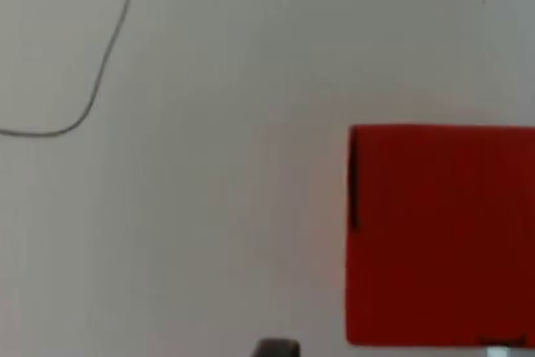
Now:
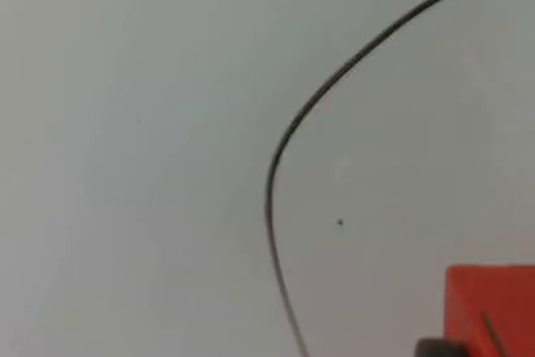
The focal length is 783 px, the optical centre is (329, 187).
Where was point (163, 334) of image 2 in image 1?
out of view
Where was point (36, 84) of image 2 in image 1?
out of view
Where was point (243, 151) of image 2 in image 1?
out of view
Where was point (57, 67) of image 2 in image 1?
out of view
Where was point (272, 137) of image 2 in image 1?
out of view
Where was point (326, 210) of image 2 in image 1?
out of view
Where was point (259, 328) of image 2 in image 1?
out of view
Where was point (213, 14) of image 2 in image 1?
out of view
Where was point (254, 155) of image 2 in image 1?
out of view
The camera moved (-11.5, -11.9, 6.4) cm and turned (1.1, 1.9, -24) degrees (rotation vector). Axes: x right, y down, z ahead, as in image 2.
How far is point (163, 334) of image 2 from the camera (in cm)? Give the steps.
Match in image 1: out of view, so can't triangulate
Depth by eye ≈ 16.8 cm
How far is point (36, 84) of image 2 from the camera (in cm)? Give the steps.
Match in image 1: out of view, so can't triangulate
Depth by eye ≈ 17.0 cm
